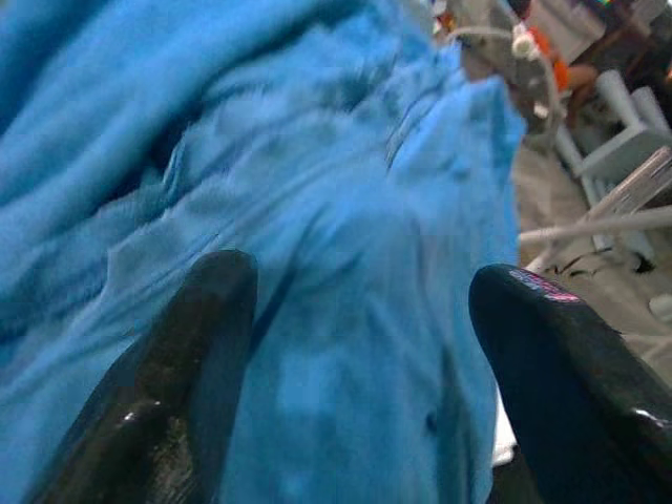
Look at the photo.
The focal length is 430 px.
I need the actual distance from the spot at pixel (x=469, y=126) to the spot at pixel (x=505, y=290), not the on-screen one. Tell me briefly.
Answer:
Straight line: 13.6 centimeters.
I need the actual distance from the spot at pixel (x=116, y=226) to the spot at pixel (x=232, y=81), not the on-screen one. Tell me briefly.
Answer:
Straight line: 5.5 centimeters.
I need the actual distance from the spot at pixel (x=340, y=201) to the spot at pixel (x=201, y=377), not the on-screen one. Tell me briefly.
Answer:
Straight line: 7.2 centimeters.
